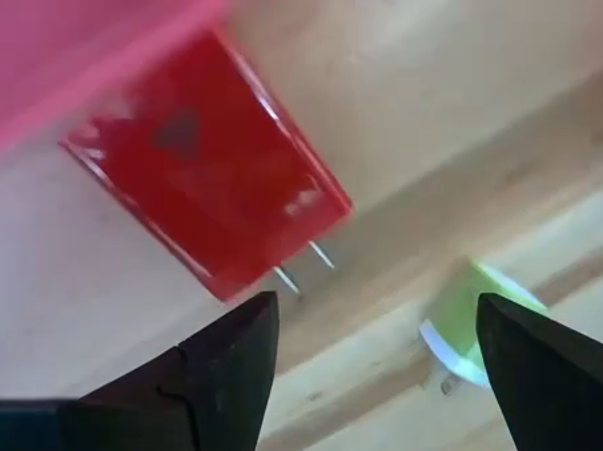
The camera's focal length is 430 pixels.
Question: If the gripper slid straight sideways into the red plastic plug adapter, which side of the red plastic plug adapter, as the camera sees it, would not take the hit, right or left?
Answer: left

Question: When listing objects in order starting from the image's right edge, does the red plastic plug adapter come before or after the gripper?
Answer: after

